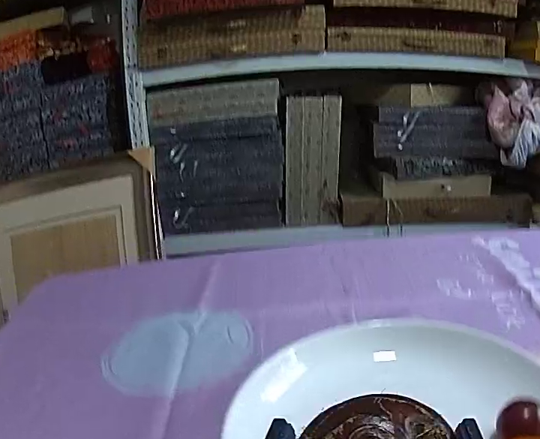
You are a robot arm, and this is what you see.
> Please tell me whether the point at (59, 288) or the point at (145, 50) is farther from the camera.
The point at (145, 50)
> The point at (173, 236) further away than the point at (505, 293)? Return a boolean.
True
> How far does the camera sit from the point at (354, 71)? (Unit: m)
Approximately 1.38 m
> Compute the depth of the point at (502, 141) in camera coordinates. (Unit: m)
Approximately 1.24 m
